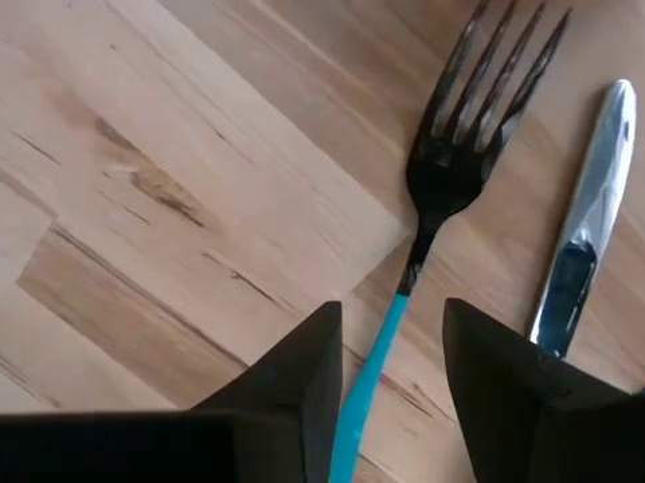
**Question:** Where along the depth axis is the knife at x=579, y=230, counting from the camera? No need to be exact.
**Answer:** 13 cm

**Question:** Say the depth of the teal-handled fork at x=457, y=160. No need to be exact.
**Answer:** 13 cm

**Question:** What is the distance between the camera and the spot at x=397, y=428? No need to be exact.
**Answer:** 18 cm

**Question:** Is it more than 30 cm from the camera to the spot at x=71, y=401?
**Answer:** no

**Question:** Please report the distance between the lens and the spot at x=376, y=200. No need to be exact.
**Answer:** 15 cm

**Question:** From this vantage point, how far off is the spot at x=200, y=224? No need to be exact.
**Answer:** 16 cm

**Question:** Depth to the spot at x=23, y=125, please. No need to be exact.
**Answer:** 16 cm

